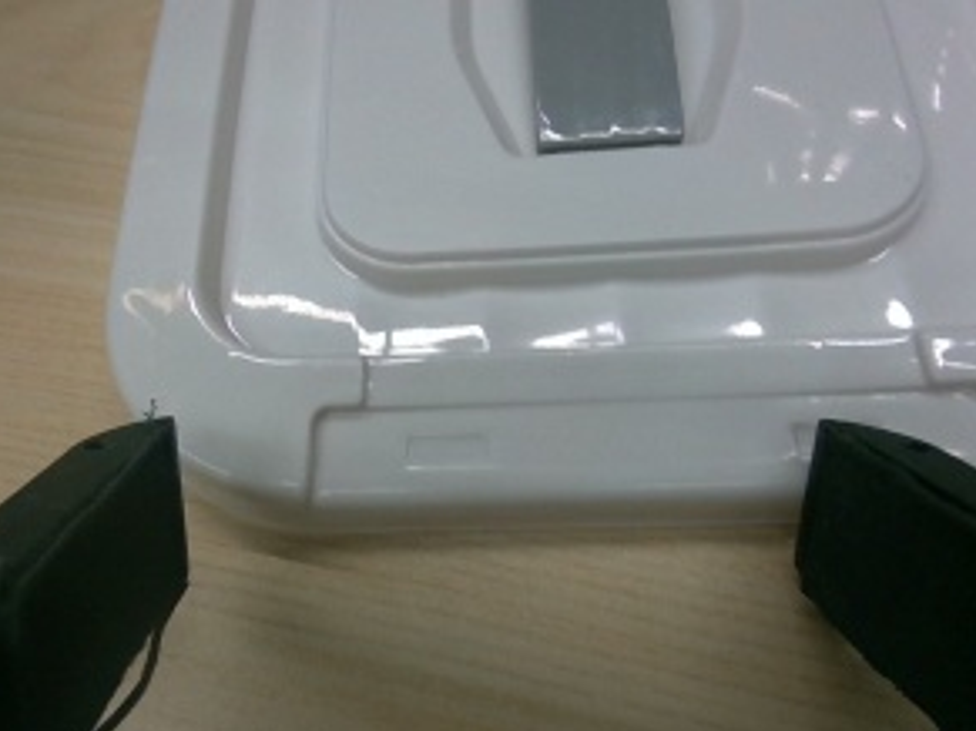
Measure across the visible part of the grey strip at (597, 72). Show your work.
Real size ≈ 2.4 cm
Endpoints: (533, 77), (674, 68)
Size in the image = √((674 - 533)² + (77 - 68)²) = 141 px
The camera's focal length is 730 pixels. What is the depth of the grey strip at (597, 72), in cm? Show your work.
Depth = focal length × real size / size in the image = 730 × 2.4 / 141 = 12.4 cm
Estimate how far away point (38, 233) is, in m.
0.15
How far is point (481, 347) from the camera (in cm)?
11.5
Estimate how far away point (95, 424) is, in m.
0.13
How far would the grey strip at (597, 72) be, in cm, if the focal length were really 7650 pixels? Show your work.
Depth = focal length × real size / size in the image = 7650 × 2.4 / 141 = 130.2 cm
